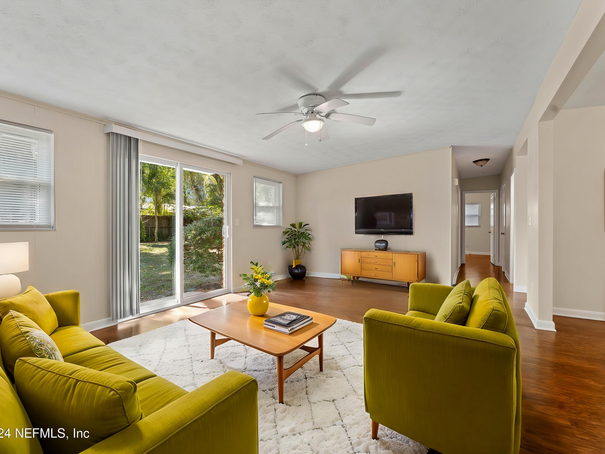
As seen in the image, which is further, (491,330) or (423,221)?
(423,221)

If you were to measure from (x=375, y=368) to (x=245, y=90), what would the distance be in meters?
2.62

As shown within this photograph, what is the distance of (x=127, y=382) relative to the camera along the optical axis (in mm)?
836

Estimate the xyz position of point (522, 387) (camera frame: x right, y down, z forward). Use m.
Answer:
(1.63, 1.19, 2.00)

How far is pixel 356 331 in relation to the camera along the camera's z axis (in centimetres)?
307

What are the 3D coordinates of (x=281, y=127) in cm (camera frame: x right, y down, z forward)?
(-26, -123, 345)

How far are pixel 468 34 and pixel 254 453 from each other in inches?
109

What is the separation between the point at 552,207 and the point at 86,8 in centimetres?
435

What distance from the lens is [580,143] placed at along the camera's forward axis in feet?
10.7

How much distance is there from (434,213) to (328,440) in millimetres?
4387

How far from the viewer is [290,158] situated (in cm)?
538

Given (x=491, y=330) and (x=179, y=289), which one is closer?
(x=491, y=330)

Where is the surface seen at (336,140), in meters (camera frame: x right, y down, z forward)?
(0.54, -1.35, 4.32)

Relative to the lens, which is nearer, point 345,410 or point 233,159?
point 345,410

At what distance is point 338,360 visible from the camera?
7.99 feet

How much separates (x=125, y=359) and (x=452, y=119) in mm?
4081

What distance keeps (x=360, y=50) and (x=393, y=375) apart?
222cm

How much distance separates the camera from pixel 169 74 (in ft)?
8.11

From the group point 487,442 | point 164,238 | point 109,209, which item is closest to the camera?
point 487,442

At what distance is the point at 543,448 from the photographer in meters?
1.43

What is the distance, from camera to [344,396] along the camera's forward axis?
1928 mm

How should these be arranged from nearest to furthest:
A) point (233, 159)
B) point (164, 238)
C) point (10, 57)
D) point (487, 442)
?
point (487, 442), point (10, 57), point (164, 238), point (233, 159)

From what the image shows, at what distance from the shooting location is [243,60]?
7.49 feet
